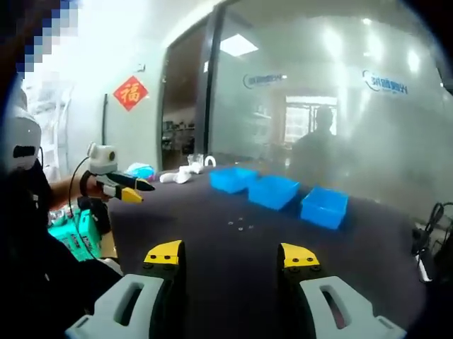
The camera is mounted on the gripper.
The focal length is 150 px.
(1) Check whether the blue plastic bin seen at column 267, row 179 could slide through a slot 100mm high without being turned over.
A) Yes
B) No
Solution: A
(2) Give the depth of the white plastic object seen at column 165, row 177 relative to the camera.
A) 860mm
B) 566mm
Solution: B
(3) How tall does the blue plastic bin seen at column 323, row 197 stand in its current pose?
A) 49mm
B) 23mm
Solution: A
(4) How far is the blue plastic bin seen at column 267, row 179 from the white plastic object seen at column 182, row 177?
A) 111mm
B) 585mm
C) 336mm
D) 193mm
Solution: C
